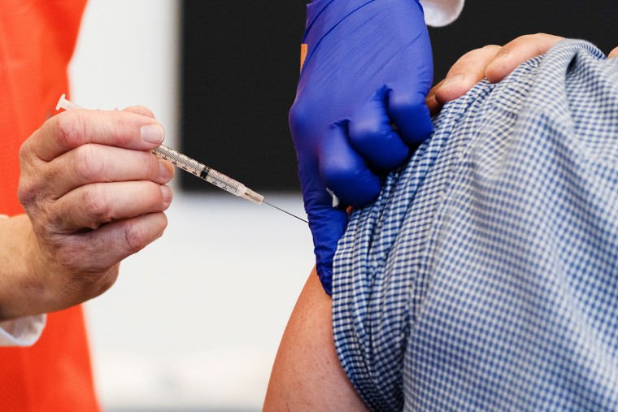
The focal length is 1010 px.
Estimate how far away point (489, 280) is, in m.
0.33
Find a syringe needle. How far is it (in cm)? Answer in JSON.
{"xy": [285, 211], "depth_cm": 43.3}
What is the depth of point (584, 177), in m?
0.32
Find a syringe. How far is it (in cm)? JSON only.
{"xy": [195, 167], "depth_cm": 45.7}
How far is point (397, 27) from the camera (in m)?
0.41
